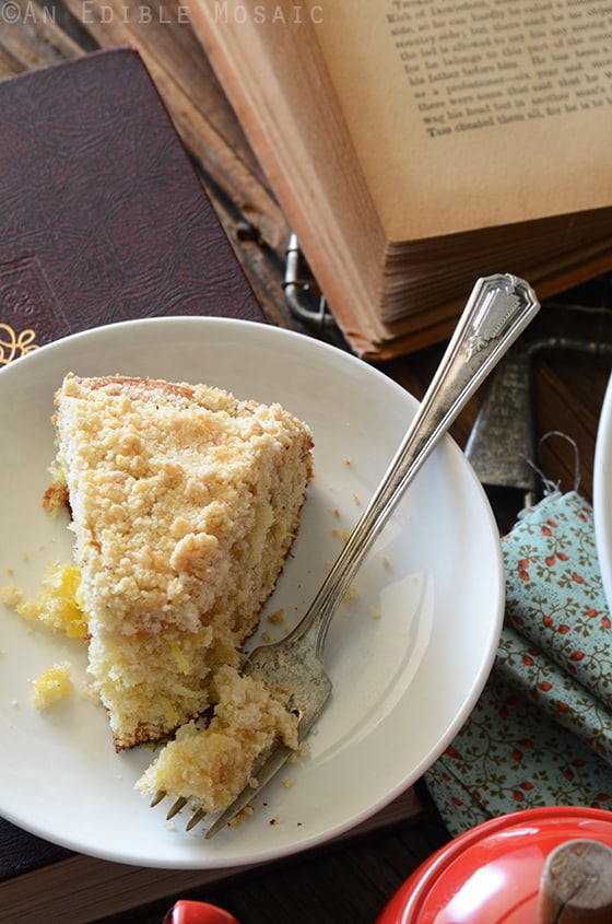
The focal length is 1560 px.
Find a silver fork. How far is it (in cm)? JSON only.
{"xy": [422, 436], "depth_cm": 42.5}
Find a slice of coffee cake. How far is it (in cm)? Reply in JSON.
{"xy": [172, 535], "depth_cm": 38.9}
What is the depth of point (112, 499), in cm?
39.3
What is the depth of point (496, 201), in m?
0.464
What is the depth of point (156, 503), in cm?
39.3
